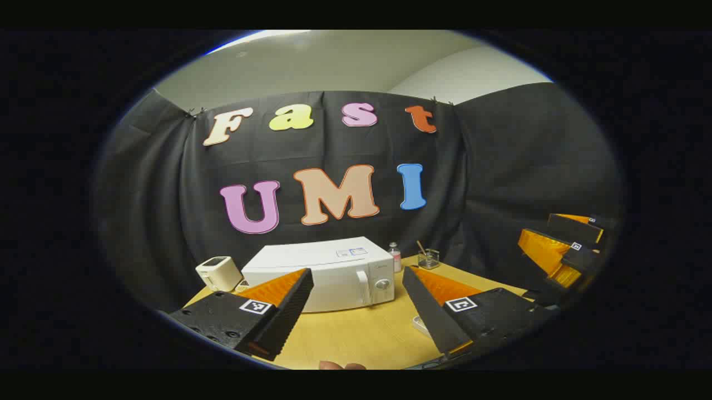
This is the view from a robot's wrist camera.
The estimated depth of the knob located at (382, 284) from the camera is 17.4in.
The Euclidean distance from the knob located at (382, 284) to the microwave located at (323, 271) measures 6.6in.
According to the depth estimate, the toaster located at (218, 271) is 19.6in from the camera.
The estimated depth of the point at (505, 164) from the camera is 27.2in.
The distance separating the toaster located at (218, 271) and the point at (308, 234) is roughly 17.9in.
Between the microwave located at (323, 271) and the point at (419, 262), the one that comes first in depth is the microwave located at (323, 271).
